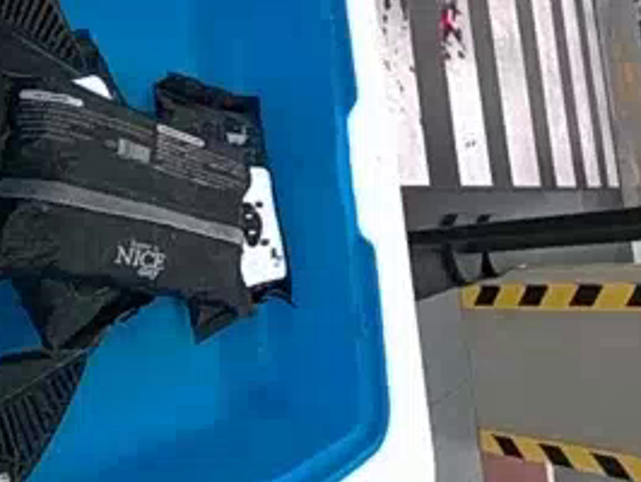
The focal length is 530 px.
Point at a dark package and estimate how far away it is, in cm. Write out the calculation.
Pixel: (102, 194)
Opposite edges: (95, 279), (124, 106)
Apparent size = sqrt((124 - 95)**2 + (279 - 106)**2) = 175 px
Actual size ~ 7.2 cm
Distance = focal length * actual size / apparent size = 530 * 7.2 / 175 = 21.8 cm
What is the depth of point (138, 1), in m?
0.299
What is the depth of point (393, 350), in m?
0.454
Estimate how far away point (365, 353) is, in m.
0.303
